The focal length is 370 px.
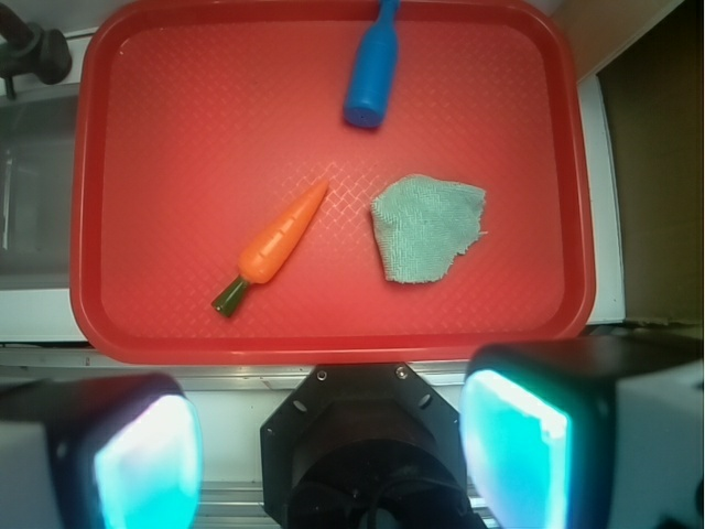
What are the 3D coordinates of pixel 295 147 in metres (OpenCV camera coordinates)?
(-0.031, -0.098, 0.290)

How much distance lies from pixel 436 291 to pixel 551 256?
0.331 feet

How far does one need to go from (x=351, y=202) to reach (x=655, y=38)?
0.274 m

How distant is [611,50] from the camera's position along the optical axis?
0.255 metres

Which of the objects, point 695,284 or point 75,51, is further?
point 75,51

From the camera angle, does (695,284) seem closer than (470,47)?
Yes

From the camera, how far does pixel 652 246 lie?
27.5cm

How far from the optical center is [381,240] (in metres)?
0.271

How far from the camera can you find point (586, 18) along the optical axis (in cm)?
26.8

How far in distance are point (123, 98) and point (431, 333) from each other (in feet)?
1.039

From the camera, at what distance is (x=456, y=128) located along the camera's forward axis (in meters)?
0.295

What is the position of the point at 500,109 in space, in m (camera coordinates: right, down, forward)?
(0.139, -0.134, 0.297)

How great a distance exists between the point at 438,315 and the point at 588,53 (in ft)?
0.829

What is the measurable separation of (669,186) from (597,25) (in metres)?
0.139

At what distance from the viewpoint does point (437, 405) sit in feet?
0.860

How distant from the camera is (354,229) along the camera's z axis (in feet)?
0.944

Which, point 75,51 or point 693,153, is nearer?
point 693,153

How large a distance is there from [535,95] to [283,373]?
313mm

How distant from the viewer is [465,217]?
28.0 centimetres

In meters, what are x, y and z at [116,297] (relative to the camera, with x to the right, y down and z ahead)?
(-0.173, 0.022, 0.280)

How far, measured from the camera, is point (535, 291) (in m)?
0.289
